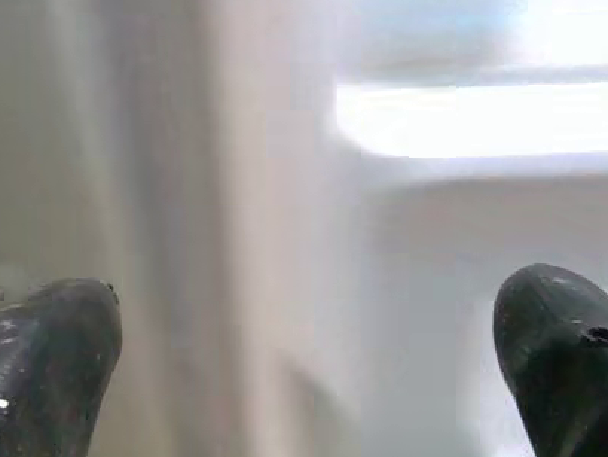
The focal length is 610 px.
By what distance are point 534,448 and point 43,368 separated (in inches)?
2.72

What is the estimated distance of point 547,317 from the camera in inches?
3.32

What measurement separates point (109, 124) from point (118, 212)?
36mm

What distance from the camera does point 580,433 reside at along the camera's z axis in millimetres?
76

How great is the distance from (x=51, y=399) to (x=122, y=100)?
15.3 centimetres

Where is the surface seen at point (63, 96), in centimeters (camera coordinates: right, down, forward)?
(-8.3, -4.6, 20.7)

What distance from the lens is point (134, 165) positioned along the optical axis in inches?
8.53

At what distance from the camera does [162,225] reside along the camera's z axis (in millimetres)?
226

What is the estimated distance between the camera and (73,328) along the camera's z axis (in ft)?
0.26

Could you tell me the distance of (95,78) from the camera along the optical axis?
0.20 metres

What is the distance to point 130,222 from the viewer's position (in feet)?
0.76

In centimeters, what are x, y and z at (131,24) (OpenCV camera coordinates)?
(-5.3, -6.3, 18.7)

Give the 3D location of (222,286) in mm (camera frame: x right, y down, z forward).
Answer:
(-32, 23, 229)

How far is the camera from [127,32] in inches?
7.45

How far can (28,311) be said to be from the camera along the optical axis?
0.251 feet
